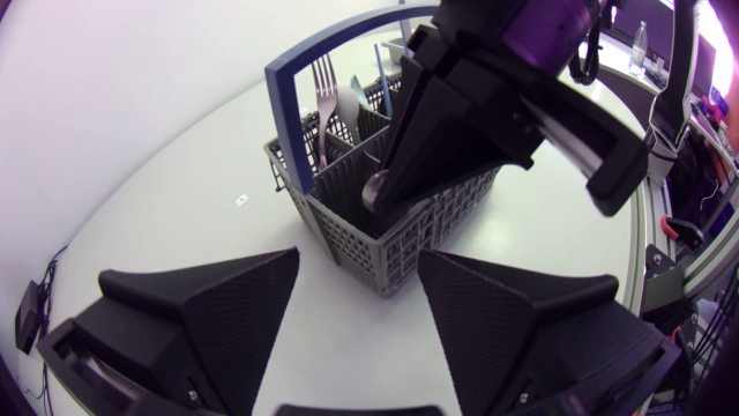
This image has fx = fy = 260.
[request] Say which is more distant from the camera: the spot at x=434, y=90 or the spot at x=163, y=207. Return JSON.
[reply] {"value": "spot at x=163, y=207"}
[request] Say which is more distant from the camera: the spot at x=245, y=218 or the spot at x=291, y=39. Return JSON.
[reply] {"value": "spot at x=291, y=39"}
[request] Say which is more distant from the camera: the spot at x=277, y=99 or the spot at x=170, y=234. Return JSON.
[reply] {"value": "spot at x=170, y=234"}
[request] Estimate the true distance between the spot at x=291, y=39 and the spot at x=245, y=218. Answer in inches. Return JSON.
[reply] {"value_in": 23.8}
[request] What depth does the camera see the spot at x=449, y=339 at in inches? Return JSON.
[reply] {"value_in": 3.0}
